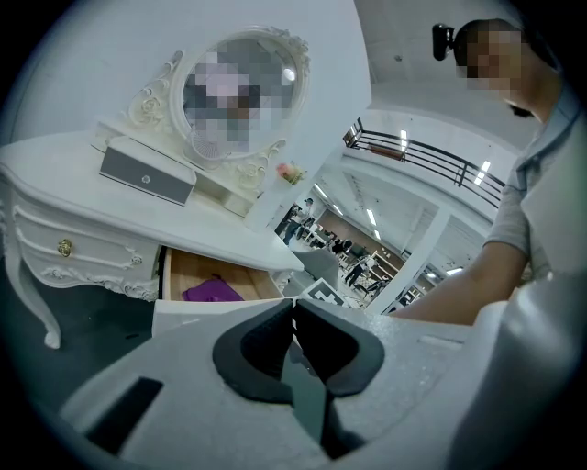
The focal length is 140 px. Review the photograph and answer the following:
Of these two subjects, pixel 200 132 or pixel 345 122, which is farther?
pixel 345 122

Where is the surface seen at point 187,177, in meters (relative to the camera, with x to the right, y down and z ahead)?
(-0.288, -0.148, 0.308)

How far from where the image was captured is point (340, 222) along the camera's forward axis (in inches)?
199.19

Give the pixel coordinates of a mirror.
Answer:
(233, 100)

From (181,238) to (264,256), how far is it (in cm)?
24.2

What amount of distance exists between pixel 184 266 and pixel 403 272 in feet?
8.252

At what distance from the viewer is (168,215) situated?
0.253 metres

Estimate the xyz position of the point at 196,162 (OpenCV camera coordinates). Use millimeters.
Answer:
(-342, -245, 401)

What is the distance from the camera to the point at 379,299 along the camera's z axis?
6.091 feet

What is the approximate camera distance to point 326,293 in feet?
0.695

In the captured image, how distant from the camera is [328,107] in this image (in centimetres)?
64.2

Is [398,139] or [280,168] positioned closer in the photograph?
[280,168]

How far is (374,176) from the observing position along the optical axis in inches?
98.74

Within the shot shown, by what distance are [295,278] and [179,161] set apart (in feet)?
3.659

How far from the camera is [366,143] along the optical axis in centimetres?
301.3

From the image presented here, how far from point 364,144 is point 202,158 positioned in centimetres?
403.4

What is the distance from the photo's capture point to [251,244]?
17.19 inches

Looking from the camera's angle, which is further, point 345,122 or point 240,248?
point 345,122
